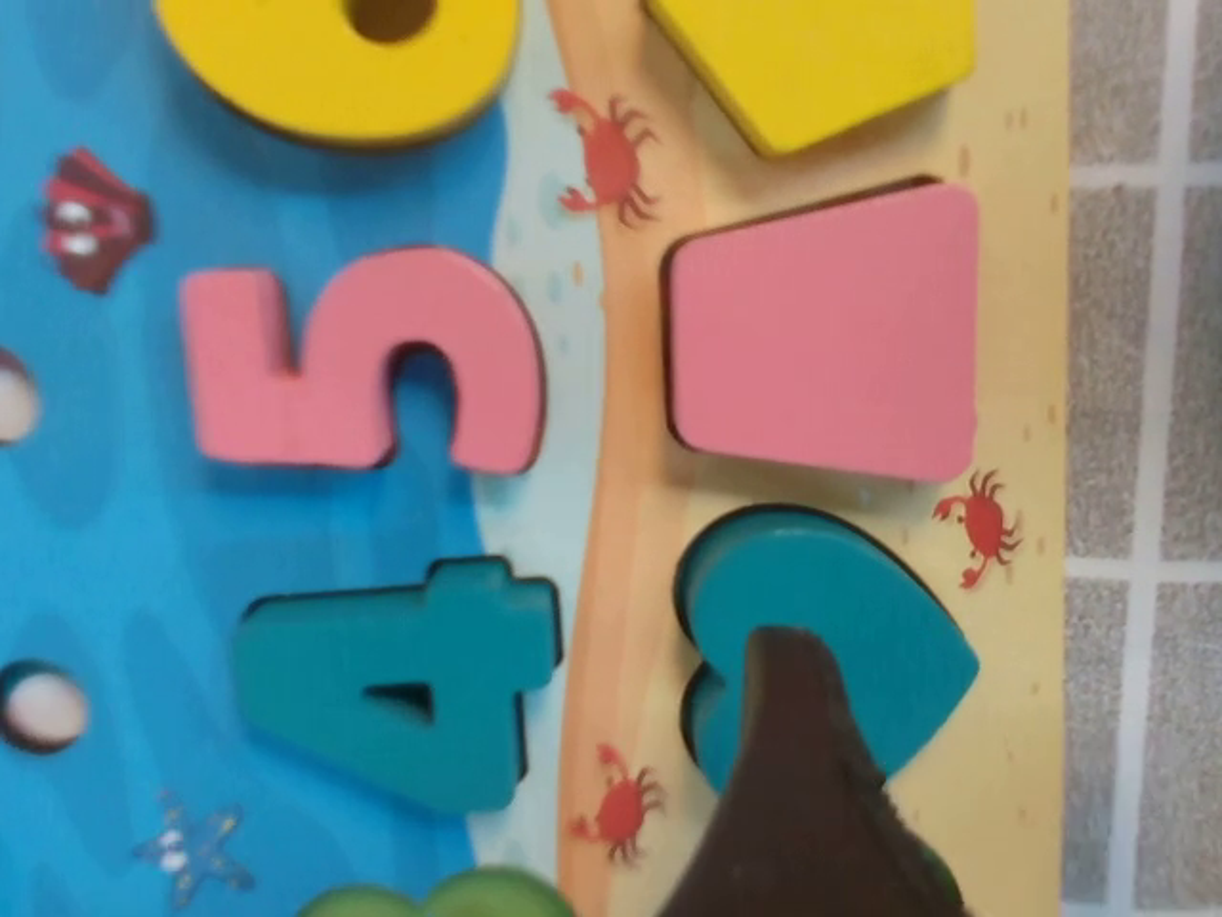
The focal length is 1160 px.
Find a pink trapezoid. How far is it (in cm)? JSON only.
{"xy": [821, 325], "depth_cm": 12.7}
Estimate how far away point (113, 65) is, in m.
0.13
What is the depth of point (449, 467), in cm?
13.6
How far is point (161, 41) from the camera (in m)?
0.13
